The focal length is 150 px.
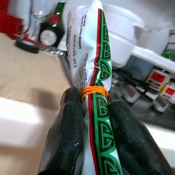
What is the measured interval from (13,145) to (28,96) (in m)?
0.055

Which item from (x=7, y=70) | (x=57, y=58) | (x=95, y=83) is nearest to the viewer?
(x=95, y=83)

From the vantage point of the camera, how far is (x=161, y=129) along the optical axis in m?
0.245

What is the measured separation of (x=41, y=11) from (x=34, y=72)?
0.354m

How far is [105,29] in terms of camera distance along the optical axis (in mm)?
106

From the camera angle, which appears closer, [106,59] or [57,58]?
[106,59]

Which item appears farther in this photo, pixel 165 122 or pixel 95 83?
pixel 165 122

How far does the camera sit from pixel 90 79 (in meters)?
0.087

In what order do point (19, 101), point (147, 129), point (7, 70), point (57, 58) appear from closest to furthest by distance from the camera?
point (147, 129), point (19, 101), point (7, 70), point (57, 58)

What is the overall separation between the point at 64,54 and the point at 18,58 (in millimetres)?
217

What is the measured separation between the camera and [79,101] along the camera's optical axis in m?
0.076

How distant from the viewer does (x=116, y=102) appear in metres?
0.075

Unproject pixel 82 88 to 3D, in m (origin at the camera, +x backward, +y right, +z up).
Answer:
(-0.086, -0.003, 0.000)

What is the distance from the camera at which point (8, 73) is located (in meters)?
0.190

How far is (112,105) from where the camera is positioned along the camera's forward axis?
7.4 cm

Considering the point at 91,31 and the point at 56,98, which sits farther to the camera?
the point at 56,98

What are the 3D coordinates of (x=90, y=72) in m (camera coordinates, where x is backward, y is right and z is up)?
(-0.089, 0.002, 0.009)

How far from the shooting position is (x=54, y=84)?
227mm

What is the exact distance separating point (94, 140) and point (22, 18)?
580 millimetres

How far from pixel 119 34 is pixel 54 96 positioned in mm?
355

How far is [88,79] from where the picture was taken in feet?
0.285

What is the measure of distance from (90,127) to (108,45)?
0.059m

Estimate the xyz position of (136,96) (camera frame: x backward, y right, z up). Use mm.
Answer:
(-262, 85, -15)
